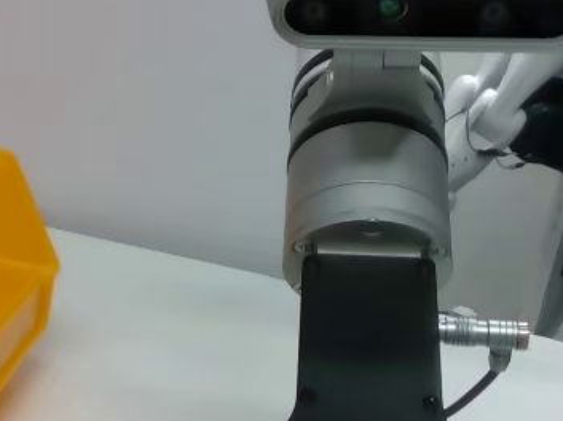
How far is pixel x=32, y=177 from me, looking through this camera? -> Around 83.7 cm.
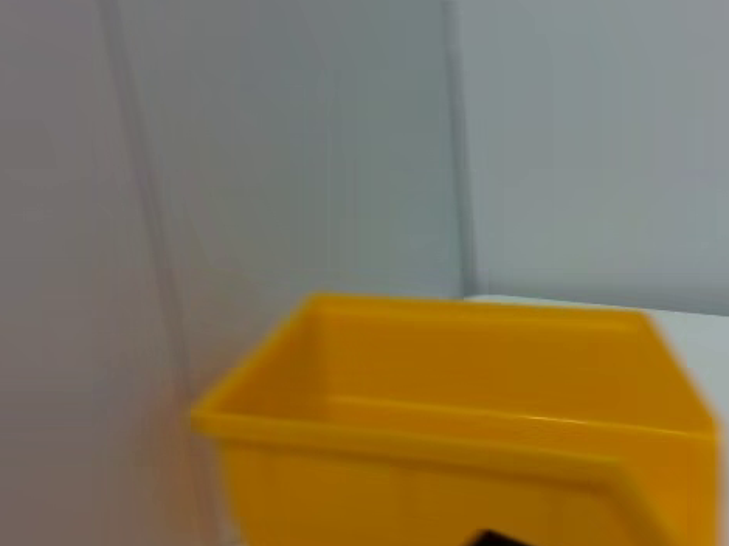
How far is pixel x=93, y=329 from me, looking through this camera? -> Around 43.5 cm.
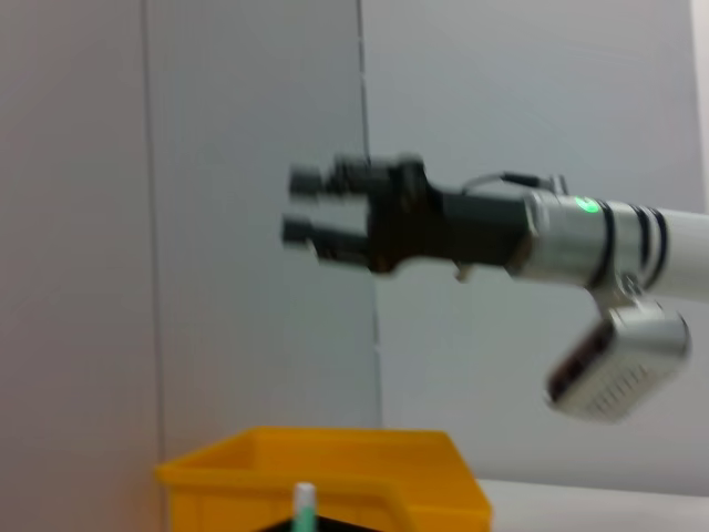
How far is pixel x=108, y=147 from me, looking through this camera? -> Around 52.3 cm.
